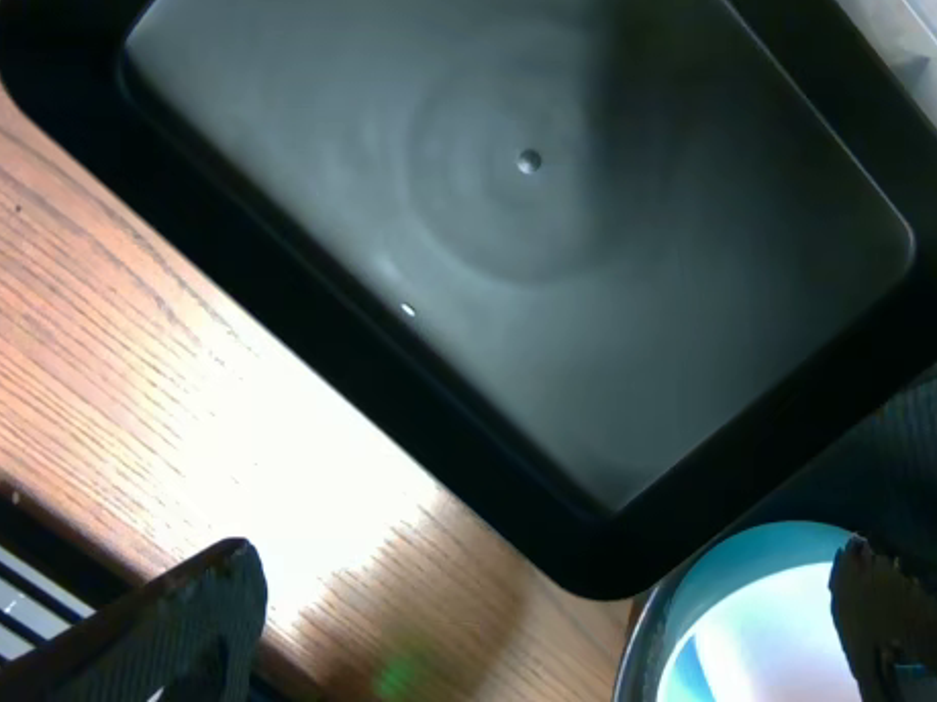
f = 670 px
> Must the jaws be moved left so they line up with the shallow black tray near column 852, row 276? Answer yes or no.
No
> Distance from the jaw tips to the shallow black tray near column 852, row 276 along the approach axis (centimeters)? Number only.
15.8
